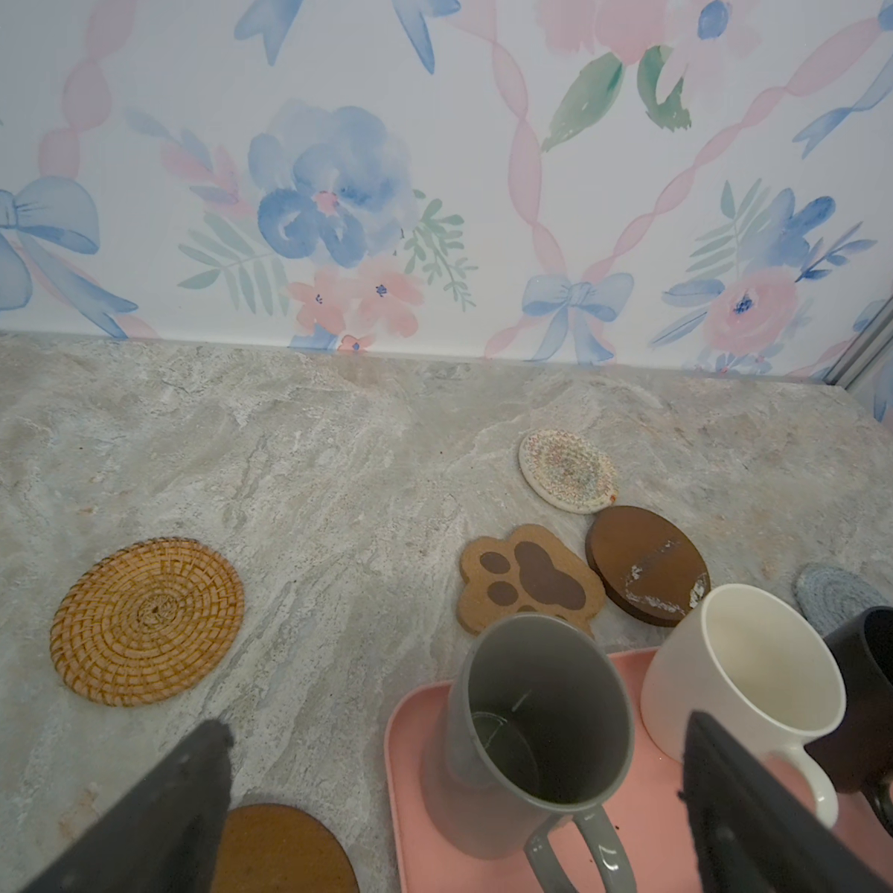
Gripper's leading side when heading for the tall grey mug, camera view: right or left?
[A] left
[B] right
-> [B]
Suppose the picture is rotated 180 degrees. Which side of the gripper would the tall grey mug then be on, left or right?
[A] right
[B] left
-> [B]
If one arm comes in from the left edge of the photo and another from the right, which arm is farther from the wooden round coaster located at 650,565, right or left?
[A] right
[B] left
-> [B]
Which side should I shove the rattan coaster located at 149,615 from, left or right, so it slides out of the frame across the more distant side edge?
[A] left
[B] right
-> [A]
